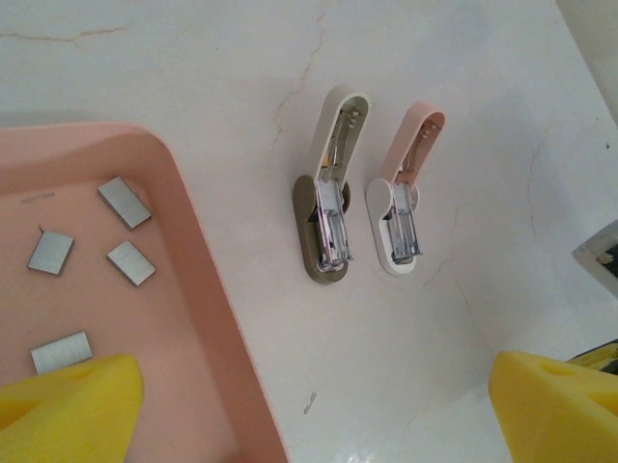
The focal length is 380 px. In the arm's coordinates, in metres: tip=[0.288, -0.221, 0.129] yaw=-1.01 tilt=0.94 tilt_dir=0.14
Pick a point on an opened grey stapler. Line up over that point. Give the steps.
Opened grey stapler: pixel (326, 222)
Going straight down, the gripper lands at: (203, 378)
Gap right in the image ≈ 0.060 m
Gap up in the image ≈ 0.085 m
Image right, in the arm's axes = (cos(yaw), sin(yaw)) = (cos(-1.01), sin(-1.01)) = (0.532, -0.847)
Image up, in the arm's axes = (-sin(yaw), cos(yaw)) = (0.847, 0.532)
Move = gap right * image right + gap up * image up = 0.060 * (0.532, -0.847) + 0.085 * (0.847, 0.532) = (0.104, -0.006) m
Target = tip + move = (0.288, -0.221) + (0.104, -0.006) = (0.392, -0.227) m
Distance to move = sqrt(0.104^2 + (-0.006)^2) = 0.104 m
Already lined up (within 0.02 m)? 0.104 >= 0.02, so no
